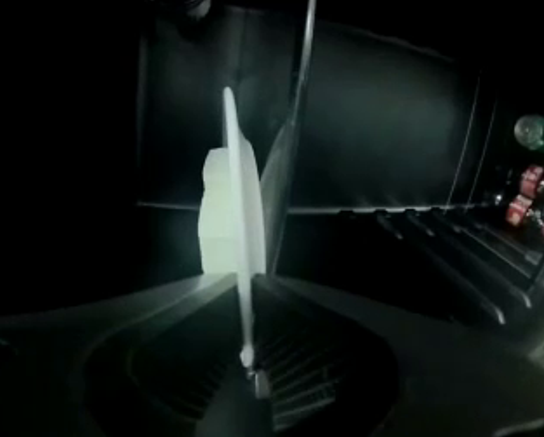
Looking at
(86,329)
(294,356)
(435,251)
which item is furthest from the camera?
(435,251)

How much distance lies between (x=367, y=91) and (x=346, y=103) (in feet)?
0.12

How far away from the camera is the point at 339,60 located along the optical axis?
30.3 cm

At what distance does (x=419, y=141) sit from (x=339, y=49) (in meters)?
0.20

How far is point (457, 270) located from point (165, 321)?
15.98 inches

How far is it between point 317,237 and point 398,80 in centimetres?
26.0

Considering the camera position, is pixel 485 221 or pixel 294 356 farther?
pixel 485 221

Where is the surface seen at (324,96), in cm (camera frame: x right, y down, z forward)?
(7.4, -16.4, 32.9)

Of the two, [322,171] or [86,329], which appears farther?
[322,171]

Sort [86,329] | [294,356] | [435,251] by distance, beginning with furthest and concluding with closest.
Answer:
[435,251], [294,356], [86,329]

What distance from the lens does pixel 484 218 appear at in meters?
0.45

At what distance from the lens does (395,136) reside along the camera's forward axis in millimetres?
376

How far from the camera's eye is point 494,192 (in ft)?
1.55

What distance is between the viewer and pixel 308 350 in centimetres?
9.0

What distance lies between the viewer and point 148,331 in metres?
0.07

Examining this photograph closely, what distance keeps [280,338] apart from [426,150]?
1.373 feet

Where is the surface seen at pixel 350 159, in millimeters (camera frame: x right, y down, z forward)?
(120, -87, 386)

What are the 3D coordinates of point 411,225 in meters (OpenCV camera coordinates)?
(0.233, 0.019, 0.425)

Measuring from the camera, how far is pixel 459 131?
15.23 inches

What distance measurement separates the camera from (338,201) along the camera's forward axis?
426mm

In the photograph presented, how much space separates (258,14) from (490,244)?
0.52m

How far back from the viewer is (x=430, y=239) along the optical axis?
0.40 m
